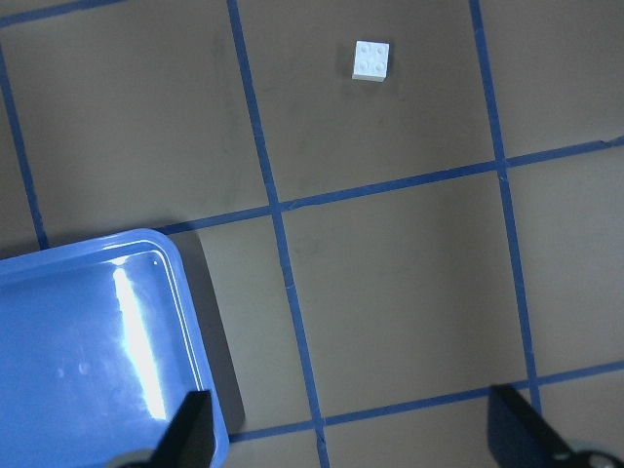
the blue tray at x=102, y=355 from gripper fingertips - 40.7 cm
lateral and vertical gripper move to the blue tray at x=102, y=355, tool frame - left: 23.8 cm; down: 10.7 cm
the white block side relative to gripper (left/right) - right
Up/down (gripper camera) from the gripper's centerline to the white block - up
